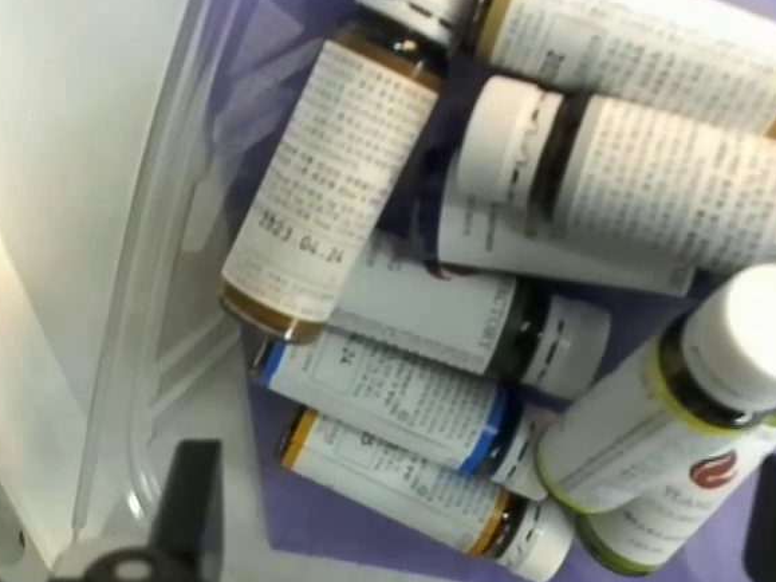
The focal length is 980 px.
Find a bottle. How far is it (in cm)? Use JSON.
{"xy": [370, 94], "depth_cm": 17.7}
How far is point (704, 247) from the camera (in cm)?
16.5
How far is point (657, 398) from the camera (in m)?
0.177
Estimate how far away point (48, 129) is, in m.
0.242
